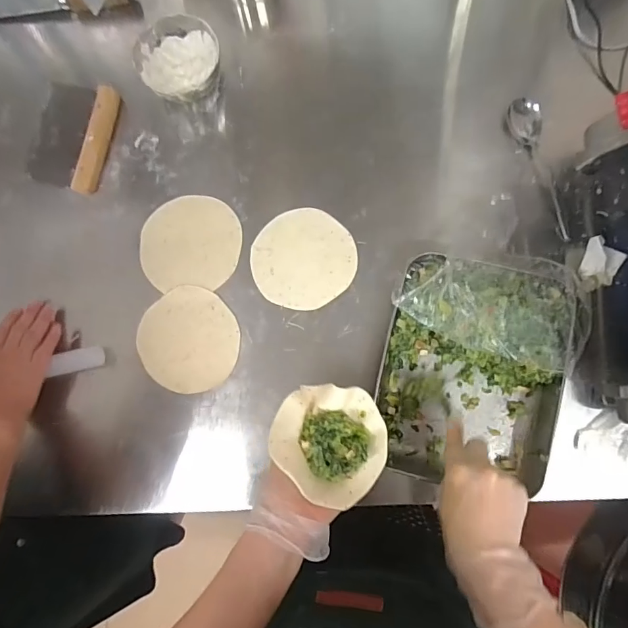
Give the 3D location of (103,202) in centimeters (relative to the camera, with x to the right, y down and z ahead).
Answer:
(-29.0, -15.3, 61.4)

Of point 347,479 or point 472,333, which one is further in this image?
point 472,333

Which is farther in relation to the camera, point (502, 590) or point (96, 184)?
point (96, 184)

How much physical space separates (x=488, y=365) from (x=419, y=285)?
0.418 ft

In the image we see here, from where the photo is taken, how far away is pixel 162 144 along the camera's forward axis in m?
0.613

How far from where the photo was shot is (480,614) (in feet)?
1.161

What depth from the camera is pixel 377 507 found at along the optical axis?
0.603m

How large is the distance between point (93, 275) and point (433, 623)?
0.577 meters

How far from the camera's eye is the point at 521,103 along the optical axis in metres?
0.553

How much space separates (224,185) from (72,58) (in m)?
0.545

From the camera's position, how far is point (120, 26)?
27.24 inches

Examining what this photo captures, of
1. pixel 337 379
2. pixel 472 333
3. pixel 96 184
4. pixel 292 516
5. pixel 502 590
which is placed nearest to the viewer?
pixel 502 590

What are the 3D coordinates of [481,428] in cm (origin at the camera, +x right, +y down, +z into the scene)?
(19.9, 13.6, 52.6)

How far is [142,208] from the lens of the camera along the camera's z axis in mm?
605

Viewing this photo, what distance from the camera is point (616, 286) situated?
0.538m

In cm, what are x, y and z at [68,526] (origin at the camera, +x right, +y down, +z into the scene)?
(-33.4, 28.9, 60.5)

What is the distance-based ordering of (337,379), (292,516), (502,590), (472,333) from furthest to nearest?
(337,379)
(472,333)
(292,516)
(502,590)

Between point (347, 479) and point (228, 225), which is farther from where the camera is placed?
point (228, 225)

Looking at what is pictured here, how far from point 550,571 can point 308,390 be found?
0.763 metres

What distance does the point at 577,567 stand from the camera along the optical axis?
0.774 m

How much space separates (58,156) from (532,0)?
0.743m

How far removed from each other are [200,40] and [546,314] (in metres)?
0.566

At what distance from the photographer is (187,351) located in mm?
566
